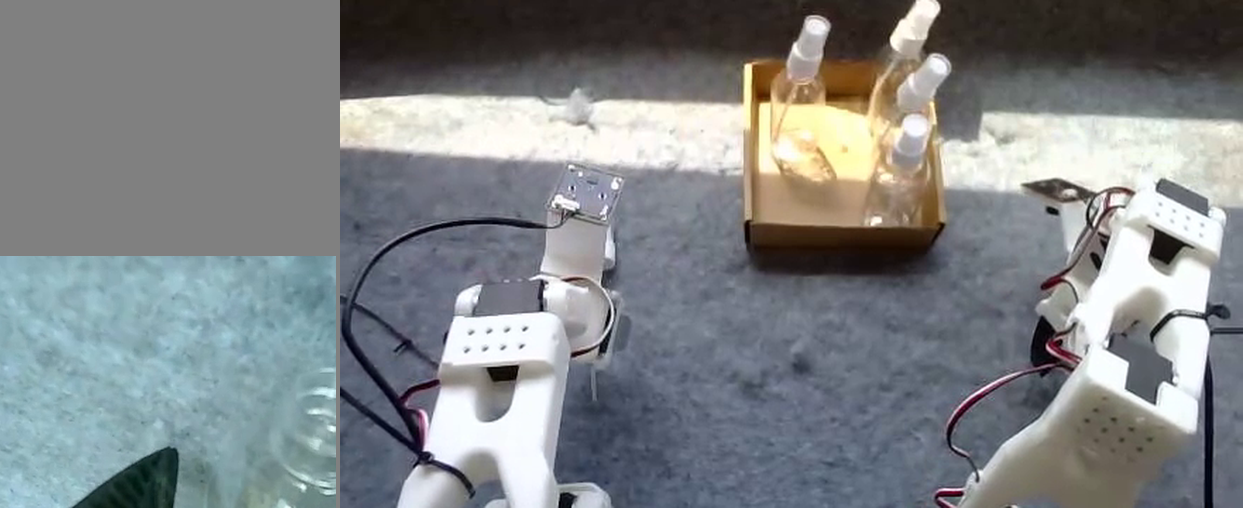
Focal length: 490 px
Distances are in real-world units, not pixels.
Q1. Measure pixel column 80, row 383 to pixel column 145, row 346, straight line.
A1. 2.7 cm

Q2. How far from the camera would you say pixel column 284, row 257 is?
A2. 9.2 cm

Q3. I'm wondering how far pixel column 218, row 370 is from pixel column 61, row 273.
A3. 4.3 cm

